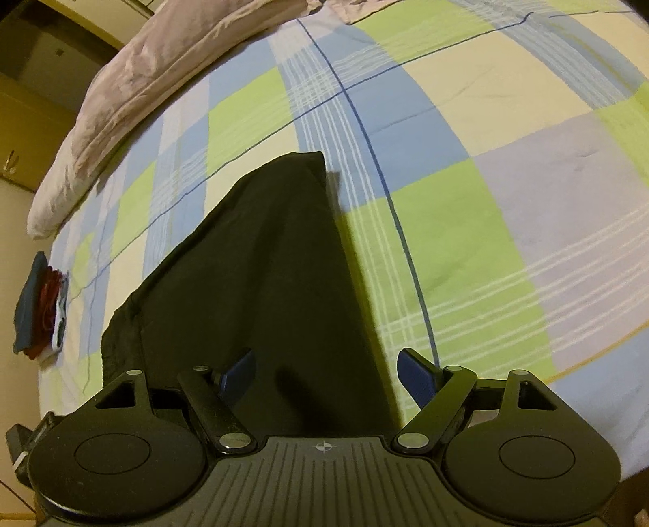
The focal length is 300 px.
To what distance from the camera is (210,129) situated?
433mm

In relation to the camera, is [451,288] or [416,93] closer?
[451,288]

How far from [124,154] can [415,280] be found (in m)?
0.80

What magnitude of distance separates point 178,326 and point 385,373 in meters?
0.17

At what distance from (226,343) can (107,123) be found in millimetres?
707

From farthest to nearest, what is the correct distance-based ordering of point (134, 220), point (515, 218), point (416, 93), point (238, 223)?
point (134, 220) → point (416, 93) → point (238, 223) → point (515, 218)

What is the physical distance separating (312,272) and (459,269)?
104mm

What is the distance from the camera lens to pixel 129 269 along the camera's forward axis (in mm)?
442

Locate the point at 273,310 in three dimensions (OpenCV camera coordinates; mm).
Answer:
(-34, 19, 199)

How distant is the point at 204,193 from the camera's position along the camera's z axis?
1.264 ft

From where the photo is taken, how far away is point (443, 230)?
0.700 ft

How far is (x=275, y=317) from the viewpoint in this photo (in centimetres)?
19.7

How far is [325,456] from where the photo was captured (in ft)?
0.17

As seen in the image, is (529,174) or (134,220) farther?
(134,220)

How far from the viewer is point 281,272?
20.4 centimetres

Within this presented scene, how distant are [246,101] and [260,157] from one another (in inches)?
5.96

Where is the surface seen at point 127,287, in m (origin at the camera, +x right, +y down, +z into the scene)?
(-0.328, 0.010, 0.429)

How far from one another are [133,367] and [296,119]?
0.34 m

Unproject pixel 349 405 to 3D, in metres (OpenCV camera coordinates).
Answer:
(0.015, 0.074, 0.171)

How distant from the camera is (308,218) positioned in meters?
0.22

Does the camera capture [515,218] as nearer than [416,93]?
Yes

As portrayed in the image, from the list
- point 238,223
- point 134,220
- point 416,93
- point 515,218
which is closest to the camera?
point 515,218

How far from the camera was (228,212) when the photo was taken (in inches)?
9.49
